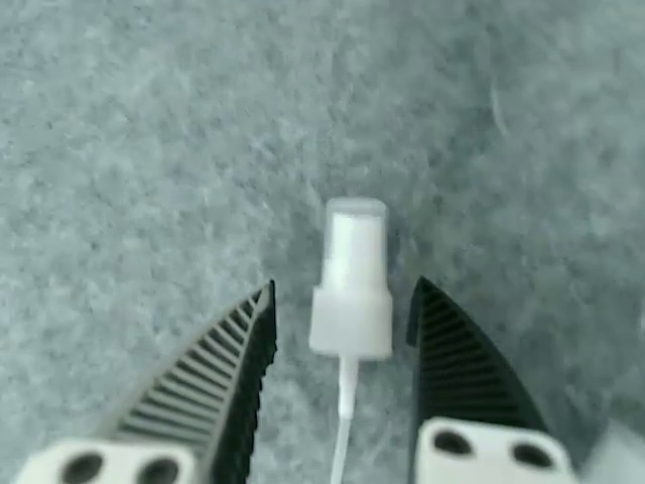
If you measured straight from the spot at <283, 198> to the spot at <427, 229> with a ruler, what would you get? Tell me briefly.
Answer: Estimated: 48 mm.
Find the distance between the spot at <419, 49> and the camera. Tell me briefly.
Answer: Depth: 144 mm.
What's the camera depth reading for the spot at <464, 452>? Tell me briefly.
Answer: Roughly 74 mm from the viewpoint.
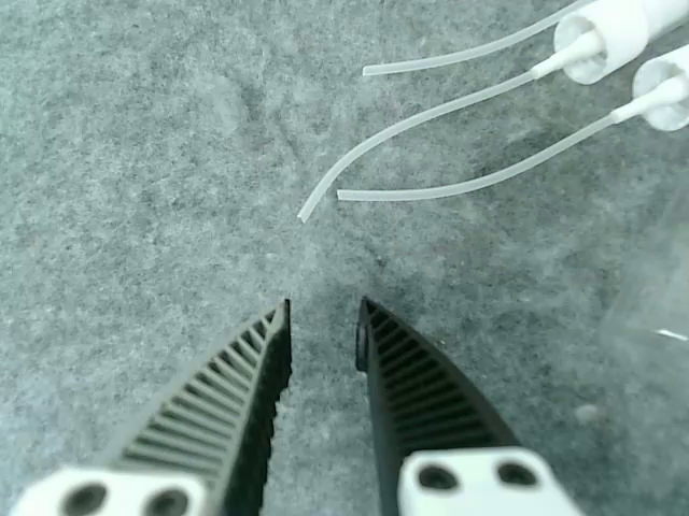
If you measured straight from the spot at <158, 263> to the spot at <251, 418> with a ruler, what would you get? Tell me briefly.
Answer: Estimated: 82 mm.
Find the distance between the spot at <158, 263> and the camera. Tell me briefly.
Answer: Depth: 155 mm.
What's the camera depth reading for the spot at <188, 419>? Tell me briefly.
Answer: Roughly 89 mm from the viewpoint.
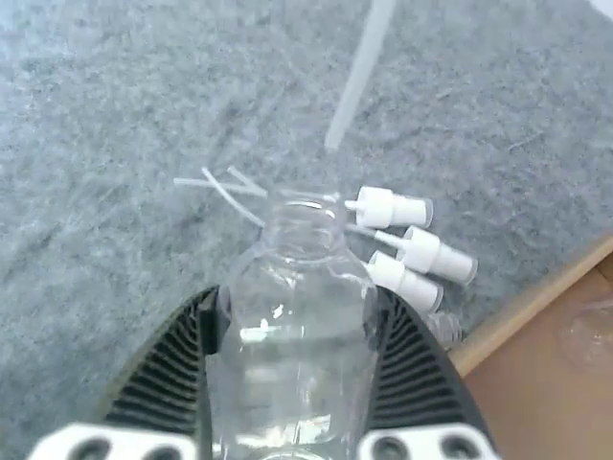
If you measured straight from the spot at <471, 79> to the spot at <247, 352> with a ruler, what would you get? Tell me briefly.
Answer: Estimated: 275 mm.
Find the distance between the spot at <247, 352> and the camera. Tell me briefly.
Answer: Depth: 124 mm.
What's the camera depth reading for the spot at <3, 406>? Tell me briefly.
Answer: Roughly 204 mm from the viewpoint.
